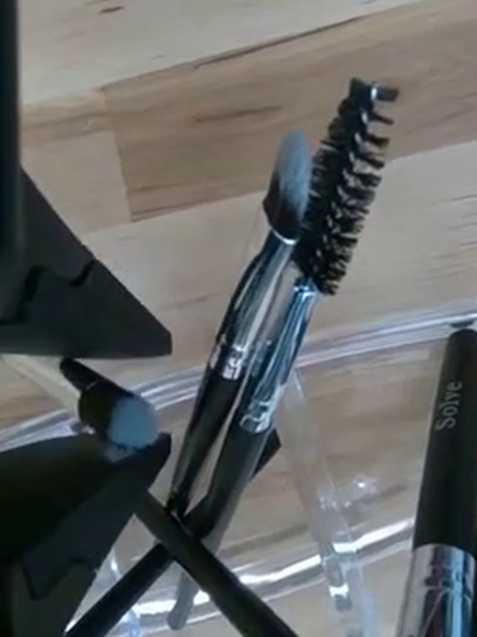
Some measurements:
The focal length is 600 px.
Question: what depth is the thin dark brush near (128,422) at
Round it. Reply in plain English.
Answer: The thin dark brush near (128,422) is at a depth of 0.09 meters.

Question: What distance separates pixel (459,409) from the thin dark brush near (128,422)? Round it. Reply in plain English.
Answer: The straight-line distance between pixel (459,409) and the thin dark brush near (128,422) is 0.08 meters.

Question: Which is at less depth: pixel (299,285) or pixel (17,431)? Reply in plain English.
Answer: Of pixel (299,285) and pixel (17,431), nearest the camera position is pixel (299,285).

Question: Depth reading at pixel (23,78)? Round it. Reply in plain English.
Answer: Seen from the camera, pixel (23,78) lies at a depth of 0.20 meters.

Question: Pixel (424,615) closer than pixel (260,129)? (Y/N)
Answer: Y.

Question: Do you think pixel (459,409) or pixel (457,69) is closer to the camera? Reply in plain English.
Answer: Comparing pixel (459,409) and pixel (457,69), the smaller distance from the camera belongs to pixel (459,409).

